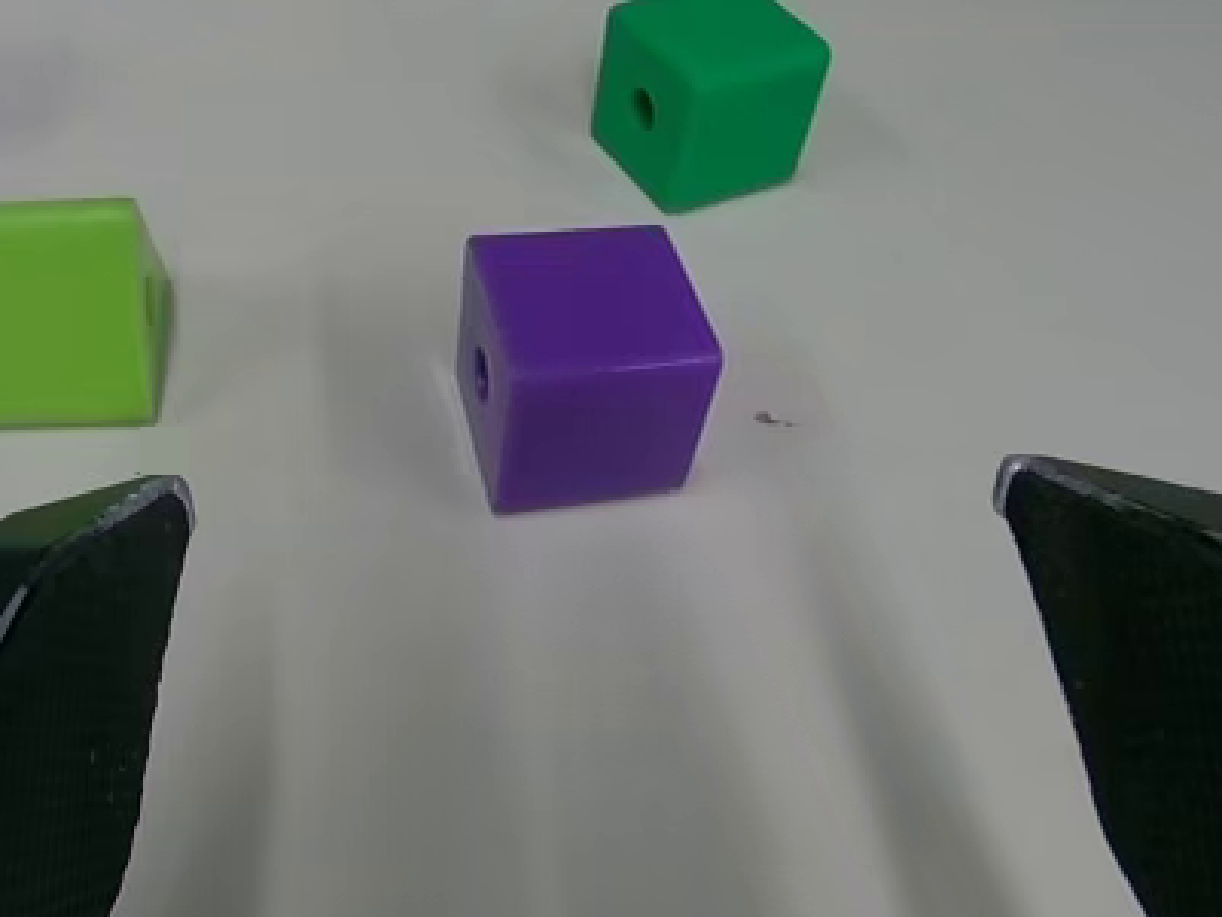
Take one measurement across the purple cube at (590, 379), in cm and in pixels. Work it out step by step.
Real size: about 3.8 cm
Edges: (582, 233), (597, 497)
Size in pixels = sqrt((597 - 582)^2 + (497 - 233)^2) = 264 px
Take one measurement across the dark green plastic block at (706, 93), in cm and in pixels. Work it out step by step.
Real size: about 4.5 cm
Edges: (593, 122), (829, 63)
Size in pixels = sqrt((829 - 593)^2 + (122 - 63)^2) = 243 px
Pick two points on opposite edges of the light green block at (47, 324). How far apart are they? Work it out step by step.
Real size: about 3.3 cm
Edges: (43, 201), (51, 423)
Size in pixels = sqrt((51 - 43)^2 + (423 - 201)^2) = 222 px
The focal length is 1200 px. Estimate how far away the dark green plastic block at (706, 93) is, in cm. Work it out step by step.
Distance = focal length * real size / size in pixels = 1200 * 4.5 / 243 = 22.2 cm
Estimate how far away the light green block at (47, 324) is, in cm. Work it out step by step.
Distance = focal length * real size / size in pixels = 1200 * 3.3 / 222 = 17.8 cm
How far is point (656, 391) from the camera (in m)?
0.16
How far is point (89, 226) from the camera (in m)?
0.16
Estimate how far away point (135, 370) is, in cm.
17.4
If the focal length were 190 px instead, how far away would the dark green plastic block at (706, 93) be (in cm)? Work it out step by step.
Distance = focal length * real size / size in pixels = 190 * 4.5 / 243 = 3.5 cm
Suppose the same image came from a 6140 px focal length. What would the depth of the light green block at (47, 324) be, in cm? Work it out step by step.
Distance = focal length * real size / size in pixels = 6140 * 3.3 / 222 = 91.3 cm
